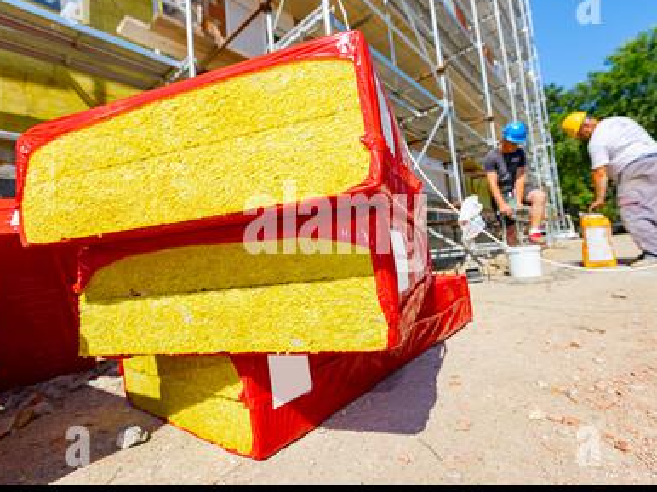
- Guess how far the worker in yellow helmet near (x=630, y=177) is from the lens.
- 3.68 m.
